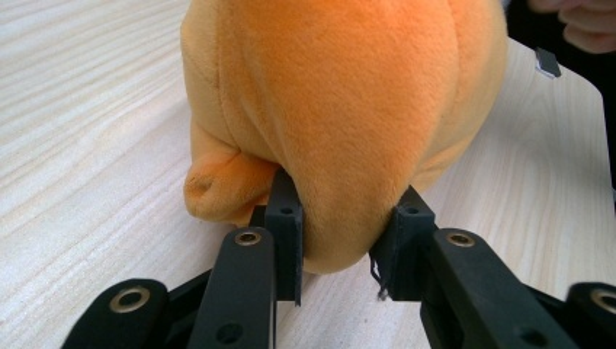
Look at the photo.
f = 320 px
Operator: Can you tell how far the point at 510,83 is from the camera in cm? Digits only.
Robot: 28.6
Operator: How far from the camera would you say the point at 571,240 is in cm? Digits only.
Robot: 18.9
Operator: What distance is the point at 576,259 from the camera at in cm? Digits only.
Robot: 18.1
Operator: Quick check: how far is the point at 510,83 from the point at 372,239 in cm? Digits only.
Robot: 27.8
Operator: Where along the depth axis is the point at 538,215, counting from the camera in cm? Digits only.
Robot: 19.5
